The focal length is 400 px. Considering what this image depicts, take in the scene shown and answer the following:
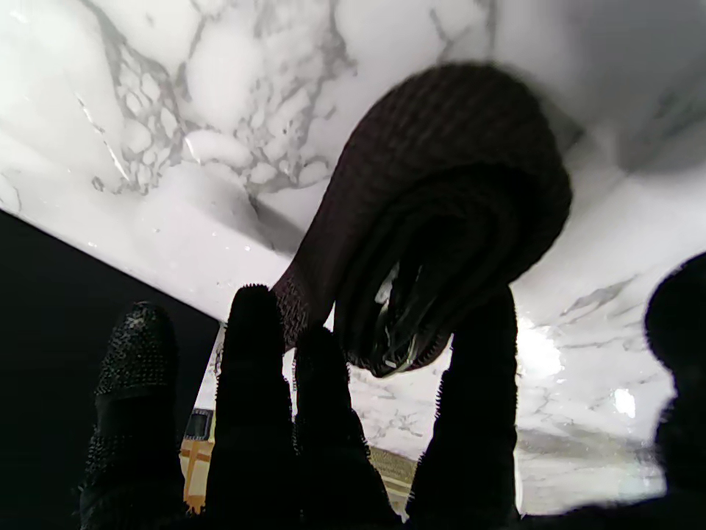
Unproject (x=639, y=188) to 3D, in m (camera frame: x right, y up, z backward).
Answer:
(0.086, 0.023, -0.124)

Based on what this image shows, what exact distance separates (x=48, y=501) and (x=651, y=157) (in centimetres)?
24.7

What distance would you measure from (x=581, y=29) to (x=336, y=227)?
0.074 metres

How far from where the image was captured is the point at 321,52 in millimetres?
101

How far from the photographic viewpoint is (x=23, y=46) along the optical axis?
10.8 cm

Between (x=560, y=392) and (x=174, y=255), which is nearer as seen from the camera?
(x=174, y=255)

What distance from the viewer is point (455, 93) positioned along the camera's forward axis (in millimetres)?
92

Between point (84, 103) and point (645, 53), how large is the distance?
15.3 cm

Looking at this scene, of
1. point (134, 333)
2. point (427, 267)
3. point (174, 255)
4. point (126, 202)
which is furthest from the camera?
point (174, 255)

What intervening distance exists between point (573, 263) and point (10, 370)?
0.229 m

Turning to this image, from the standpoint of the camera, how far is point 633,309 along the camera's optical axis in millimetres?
178

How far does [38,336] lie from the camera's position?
0.167 metres

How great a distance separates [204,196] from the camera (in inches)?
5.96

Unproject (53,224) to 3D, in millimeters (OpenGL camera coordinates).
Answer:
(-138, 18, -179)

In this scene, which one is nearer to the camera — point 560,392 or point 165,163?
point 165,163

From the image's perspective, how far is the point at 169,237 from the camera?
17.7 cm

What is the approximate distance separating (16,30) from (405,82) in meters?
0.106

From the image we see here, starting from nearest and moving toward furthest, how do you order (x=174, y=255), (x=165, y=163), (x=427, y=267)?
(x=427, y=267) → (x=165, y=163) → (x=174, y=255)

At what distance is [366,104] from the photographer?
108 mm

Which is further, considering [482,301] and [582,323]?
[582,323]

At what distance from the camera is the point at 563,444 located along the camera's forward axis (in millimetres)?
373

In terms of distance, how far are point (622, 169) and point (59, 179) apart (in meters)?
0.197

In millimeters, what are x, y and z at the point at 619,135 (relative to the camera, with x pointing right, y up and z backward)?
(72, 35, -111)
